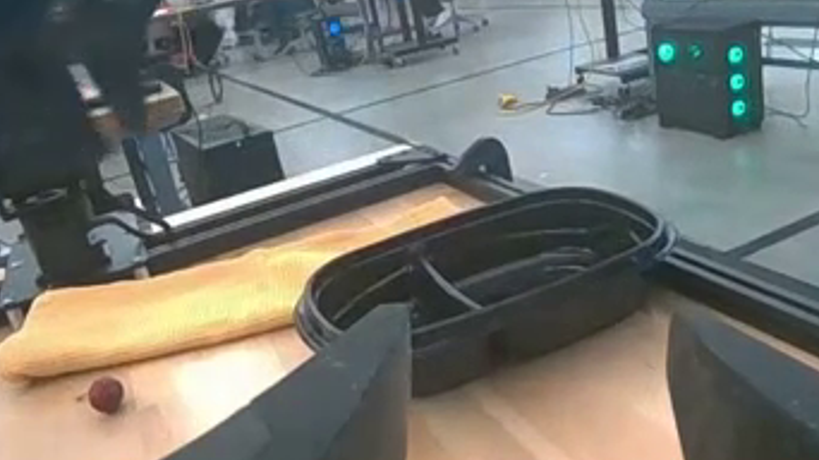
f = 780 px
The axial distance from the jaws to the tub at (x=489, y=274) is 40.1 cm.
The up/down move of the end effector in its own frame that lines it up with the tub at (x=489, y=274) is 16.1 cm down.
